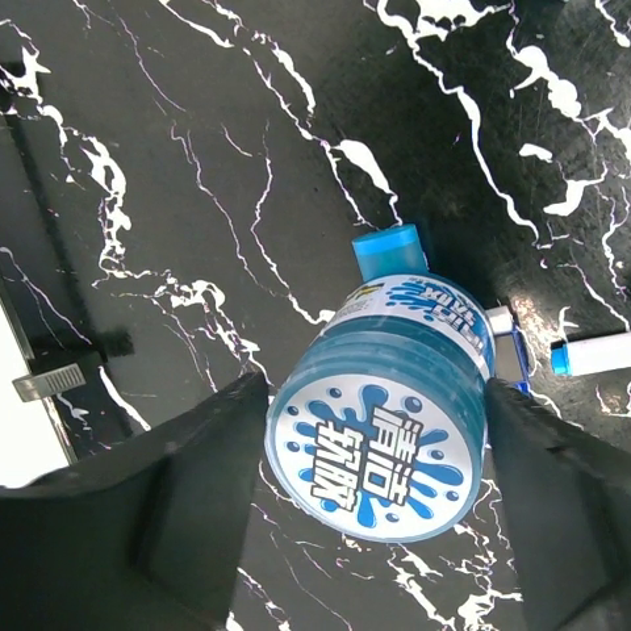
Question: For this image, determine the depth of the blue roll at (383, 454). In cm, please. Answer in a sentence.
Answer: Measured from the camera, the blue roll at (383, 454) is 13.8 cm away.

